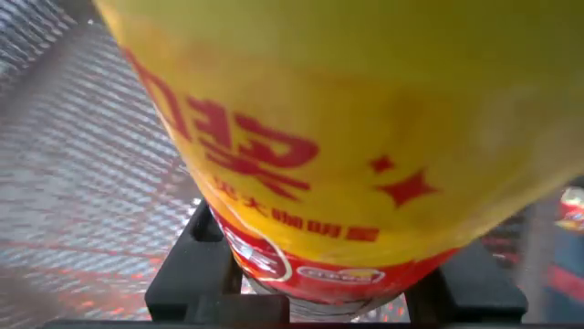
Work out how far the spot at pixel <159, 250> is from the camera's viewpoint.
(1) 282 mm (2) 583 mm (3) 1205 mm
(1) 282 mm
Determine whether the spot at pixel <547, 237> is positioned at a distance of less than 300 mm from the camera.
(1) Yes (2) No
(1) Yes
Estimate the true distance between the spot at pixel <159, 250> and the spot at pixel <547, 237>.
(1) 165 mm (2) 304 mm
(2) 304 mm
